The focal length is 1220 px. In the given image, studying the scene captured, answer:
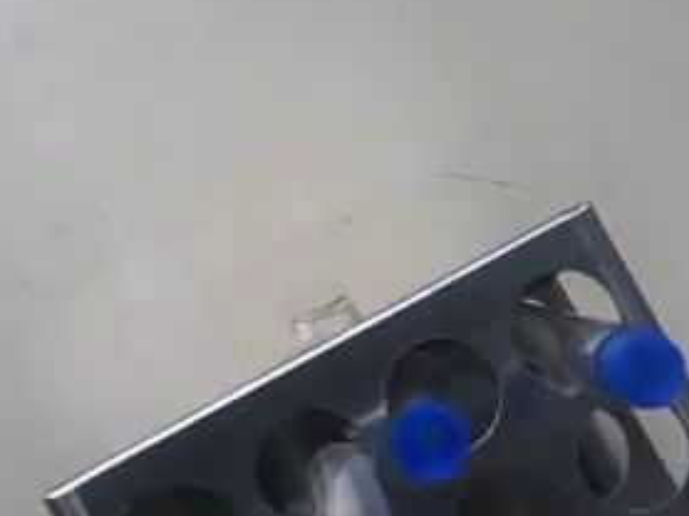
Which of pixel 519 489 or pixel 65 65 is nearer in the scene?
pixel 519 489

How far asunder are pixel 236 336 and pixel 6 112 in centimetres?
7.8

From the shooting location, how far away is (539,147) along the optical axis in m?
0.315

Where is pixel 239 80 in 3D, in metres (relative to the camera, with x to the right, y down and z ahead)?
(-0.026, -0.044, 0.313)

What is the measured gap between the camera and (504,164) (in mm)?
314

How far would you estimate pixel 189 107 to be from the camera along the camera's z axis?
1.019 ft

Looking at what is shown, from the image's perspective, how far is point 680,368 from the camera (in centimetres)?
18.6

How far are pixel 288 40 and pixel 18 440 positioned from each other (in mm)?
119

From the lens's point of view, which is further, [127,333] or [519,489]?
[127,333]

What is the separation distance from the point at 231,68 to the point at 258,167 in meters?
0.026

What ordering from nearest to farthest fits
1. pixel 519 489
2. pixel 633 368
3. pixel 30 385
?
pixel 633 368, pixel 519 489, pixel 30 385

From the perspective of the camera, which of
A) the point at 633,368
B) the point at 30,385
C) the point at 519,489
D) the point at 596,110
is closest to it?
the point at 633,368

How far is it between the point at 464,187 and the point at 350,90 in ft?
0.125

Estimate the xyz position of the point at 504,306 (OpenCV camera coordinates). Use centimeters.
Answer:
(2.9, 0.9, 21.8)

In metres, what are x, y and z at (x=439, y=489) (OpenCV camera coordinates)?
(0.017, 0.041, 0.211)

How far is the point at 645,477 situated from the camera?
21.4 cm

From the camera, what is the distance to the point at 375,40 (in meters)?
0.318

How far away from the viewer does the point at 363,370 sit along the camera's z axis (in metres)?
0.214

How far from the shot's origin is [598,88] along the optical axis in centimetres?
32.0

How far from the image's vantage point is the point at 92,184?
305mm

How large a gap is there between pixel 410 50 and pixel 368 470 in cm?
14.4

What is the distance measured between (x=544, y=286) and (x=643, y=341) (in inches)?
1.44

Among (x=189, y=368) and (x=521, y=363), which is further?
(x=189, y=368)
